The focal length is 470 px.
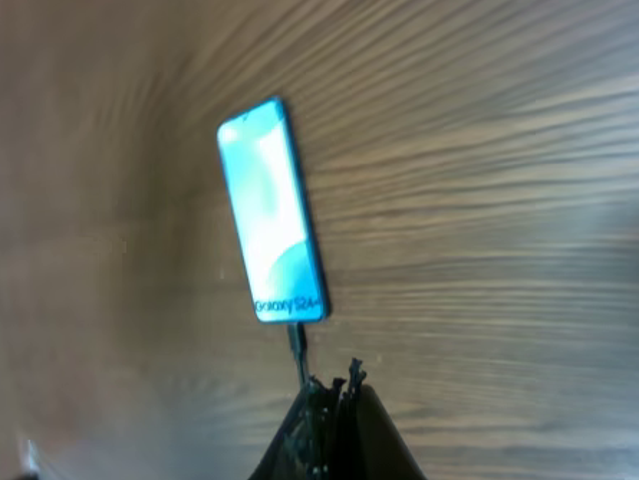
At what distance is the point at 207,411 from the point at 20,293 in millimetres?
491

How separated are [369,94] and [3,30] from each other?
0.62 metres

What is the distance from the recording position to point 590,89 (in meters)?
0.21

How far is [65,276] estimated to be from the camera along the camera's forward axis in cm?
64.3

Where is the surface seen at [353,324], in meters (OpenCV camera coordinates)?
(0.024, 0.058, 0.321)

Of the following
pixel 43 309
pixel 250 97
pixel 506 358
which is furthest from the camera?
pixel 43 309

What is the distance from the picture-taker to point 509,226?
24.0 centimetres

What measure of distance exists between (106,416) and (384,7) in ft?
1.97

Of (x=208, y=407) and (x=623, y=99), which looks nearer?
(x=623, y=99)

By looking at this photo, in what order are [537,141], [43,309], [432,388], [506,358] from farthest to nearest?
[43,309] > [432,388] > [506,358] > [537,141]

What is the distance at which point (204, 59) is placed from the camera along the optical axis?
15.07 inches

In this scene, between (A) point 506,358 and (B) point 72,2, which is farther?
(B) point 72,2

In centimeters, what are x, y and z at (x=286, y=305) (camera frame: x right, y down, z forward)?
(-2.4, 4.8, 34.9)

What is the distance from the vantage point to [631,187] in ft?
0.66

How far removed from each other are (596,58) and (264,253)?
0.25 m

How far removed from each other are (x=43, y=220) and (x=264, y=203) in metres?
0.46

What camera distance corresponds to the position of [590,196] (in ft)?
0.70

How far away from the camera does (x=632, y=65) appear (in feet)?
0.63

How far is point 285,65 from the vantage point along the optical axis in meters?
0.33

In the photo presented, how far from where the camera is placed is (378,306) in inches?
11.98

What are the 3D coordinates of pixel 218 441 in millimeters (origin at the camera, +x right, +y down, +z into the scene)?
(-96, 194, 455)

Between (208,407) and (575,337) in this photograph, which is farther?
(208,407)

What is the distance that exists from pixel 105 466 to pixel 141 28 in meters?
0.56
